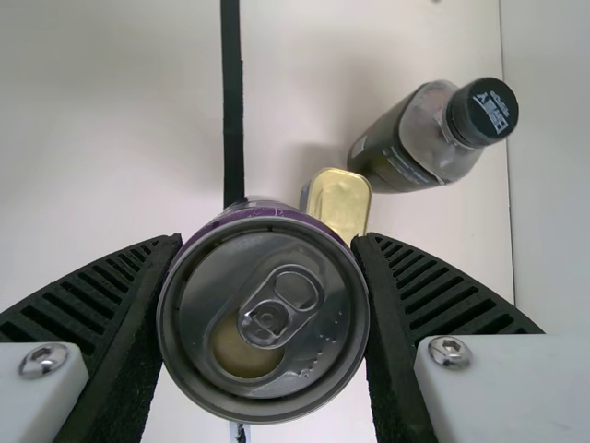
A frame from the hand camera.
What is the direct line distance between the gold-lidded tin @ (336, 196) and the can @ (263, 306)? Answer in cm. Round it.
23 centimeters
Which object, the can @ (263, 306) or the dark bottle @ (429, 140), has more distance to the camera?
The dark bottle
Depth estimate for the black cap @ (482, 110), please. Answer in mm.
213 millimeters
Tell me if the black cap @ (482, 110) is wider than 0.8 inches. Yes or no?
Yes
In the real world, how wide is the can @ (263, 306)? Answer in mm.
55 millimeters
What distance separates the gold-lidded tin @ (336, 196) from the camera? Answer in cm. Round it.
31 centimeters
